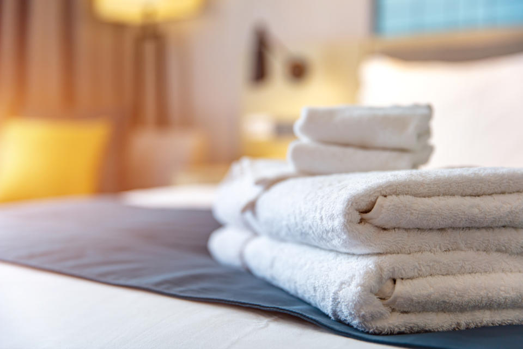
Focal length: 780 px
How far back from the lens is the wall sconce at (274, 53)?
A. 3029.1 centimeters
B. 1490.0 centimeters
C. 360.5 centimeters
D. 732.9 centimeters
C. 360.5 centimeters
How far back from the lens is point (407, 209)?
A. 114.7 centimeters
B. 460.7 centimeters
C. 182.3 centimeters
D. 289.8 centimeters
A. 114.7 centimeters
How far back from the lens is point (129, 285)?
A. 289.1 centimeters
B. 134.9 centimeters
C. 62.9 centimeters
B. 134.9 centimeters
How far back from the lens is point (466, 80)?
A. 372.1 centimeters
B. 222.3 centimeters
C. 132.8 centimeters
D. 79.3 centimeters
B. 222.3 centimeters
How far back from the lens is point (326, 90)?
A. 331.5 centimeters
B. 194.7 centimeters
A. 331.5 centimeters
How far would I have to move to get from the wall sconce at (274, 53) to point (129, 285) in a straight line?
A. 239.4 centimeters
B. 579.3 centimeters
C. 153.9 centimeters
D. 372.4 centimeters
A. 239.4 centimeters
